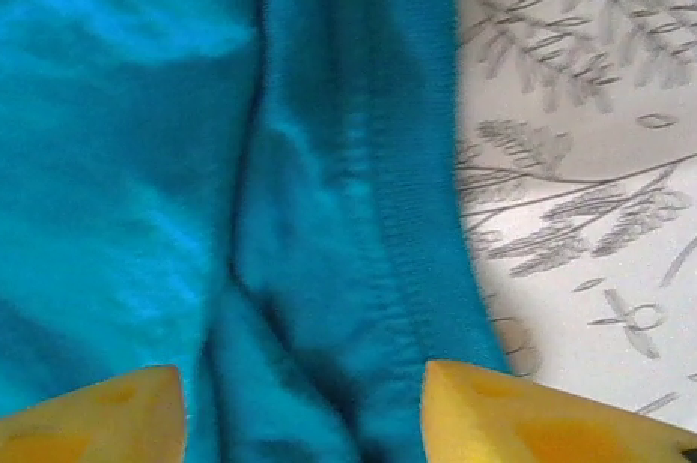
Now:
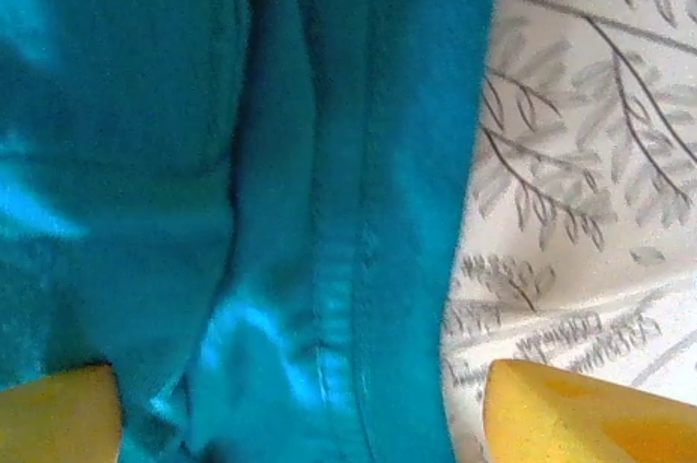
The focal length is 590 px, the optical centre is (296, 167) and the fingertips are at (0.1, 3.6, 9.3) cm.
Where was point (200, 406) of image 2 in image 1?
[251, 239]
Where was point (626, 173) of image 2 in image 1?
[616, 36]
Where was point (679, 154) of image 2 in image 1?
[665, 16]
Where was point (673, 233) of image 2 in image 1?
[678, 96]
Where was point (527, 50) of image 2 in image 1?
out of view
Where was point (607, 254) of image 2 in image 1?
[614, 119]
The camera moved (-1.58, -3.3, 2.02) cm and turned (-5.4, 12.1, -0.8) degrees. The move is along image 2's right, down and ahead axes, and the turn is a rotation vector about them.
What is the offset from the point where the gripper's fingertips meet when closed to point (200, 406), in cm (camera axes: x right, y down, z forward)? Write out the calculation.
Match in image 1: (251, 239)
Lens distortion: small
Without the rotation = (251, 239) rotated by (5.4, -12.1, 0.8) degrees = (122, 183)
Shift in y = 183 - 406 = -223 px
Pixels from centre = 183 - 167 = 16 px
Depth = (focal length * move down - pixels from centre * move ahead) / shift = (590 * (-3.3) - 16 * 2.02) / (-223) = (-1947 - 32.32) / (-223) = -1979.32 / (-223) = 8.9 cm
Right of the camera = (x - centre x) * depth / focal length = (200 - 296) * 8.9 / 590 = -1.4 cm
Down from the camera = (y - centre y) * depth / focal length = (406 - 167) * 8.9 / 590 = 3.6 cm
From the fingertips = (right, down, depth) - fingertips = (-1.4, 3.6, 8.9) - (0.1, 3.6, 9.3) = (-1.5, 0.0, -0.4) cm
Between the fingers? yes
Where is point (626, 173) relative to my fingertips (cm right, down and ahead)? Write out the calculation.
Match in image 1: (616, 36)
Lens distortion: small
Without the rotation = (616, 36) rotated by (5.4, -12.1, 0.8) degrees = (477, -7)
Shift in y = -7 - 173 = -180 px
Pixels from centre = -7 - 167 = -174 px
Depth = (focal length * move down - pixels from centre * move ahead) / shift = (590 * (-3.3) - (-174) * 2.02) / (-180) = (-1947 - (-351.48)) / (-180) = -1595.52 / (-180) = 8.9 cm
Right of the camera = (x - centre x) * depth / focal length = (626 - 296) * 8.9 / 590 = 5.0 cm
Down from the camera = (y - centre y) * depth / focal length = (173 - 167) * 8.9 / 590 = 0.1 cm
From the fingertips = (right, down, depth) - fingertips = (5.0, 0.1, 8.9) - (0.1, 3.6, 9.3) = (4.9, -3.5, -0.4) cm
Between the fingers? no
